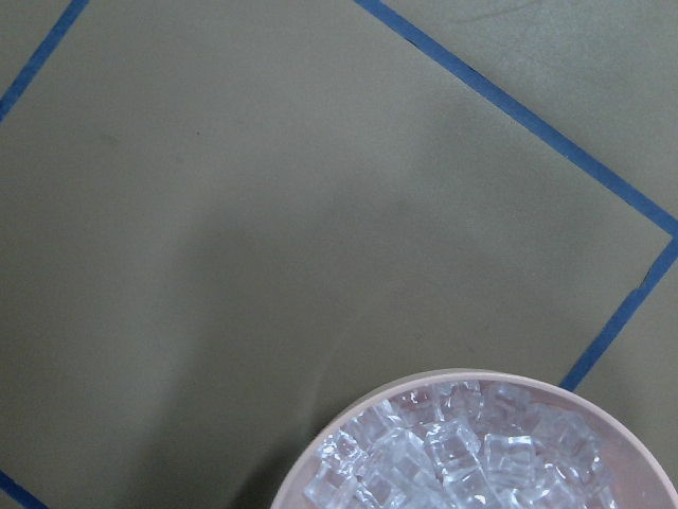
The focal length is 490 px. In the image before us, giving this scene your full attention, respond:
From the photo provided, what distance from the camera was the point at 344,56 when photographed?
0.316m

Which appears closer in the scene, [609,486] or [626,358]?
[609,486]

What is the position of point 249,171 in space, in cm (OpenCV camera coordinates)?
(-5.9, -5.3, 32.0)

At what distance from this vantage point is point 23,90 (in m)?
0.324

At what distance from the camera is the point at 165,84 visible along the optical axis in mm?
321

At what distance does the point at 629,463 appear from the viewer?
0.237 meters

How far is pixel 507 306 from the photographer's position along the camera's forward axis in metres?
0.316

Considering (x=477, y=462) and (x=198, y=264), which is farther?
(x=198, y=264)

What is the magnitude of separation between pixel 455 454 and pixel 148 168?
25.7 centimetres

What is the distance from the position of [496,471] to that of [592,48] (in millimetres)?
264

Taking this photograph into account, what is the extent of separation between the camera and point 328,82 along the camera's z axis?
0.317 metres

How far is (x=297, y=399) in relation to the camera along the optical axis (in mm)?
321

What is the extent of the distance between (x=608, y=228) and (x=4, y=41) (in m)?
0.414

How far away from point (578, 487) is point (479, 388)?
2.85 inches

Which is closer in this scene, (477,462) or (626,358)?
(477,462)

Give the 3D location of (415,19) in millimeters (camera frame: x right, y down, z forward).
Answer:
(48, -150, 315)

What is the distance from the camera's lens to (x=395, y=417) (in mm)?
271

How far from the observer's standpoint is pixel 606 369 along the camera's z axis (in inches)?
12.41

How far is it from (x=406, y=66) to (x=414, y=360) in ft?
0.623

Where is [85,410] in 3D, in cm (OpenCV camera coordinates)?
(-17.1, 10.6, 32.7)

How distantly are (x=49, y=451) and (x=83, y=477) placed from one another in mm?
29
